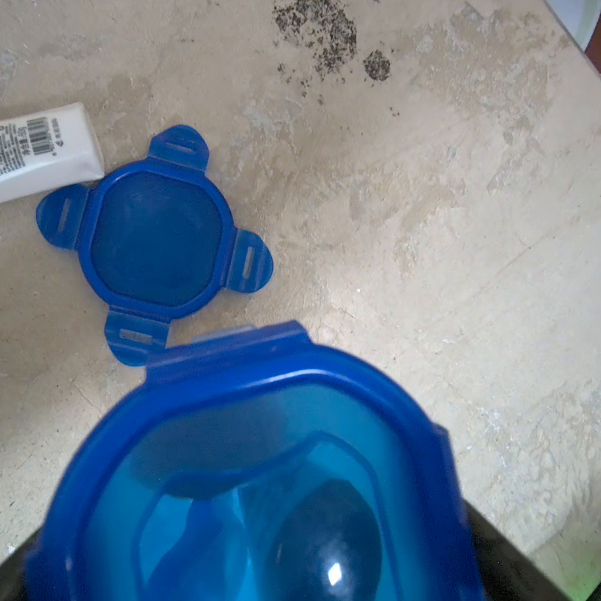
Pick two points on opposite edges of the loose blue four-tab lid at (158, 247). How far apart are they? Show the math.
Actual size: about 8.6 cm
Opposite edges: (113, 171), (196, 311)
Size in pixels = sqrt((196 - 113)^2 + (311 - 171)^2) = 163 px
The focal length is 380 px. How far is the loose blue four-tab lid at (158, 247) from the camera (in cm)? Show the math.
Distance = focal length * actual size / size in pixels = 380 * 8.6 / 163 = 20.0 cm
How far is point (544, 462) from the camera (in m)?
0.241
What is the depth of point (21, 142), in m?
0.186
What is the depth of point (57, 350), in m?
0.205
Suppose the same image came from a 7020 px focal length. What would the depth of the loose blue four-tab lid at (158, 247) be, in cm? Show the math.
Distance = focal length * actual size / size in pixels = 7020 * 8.6 / 163 = 370.4 cm
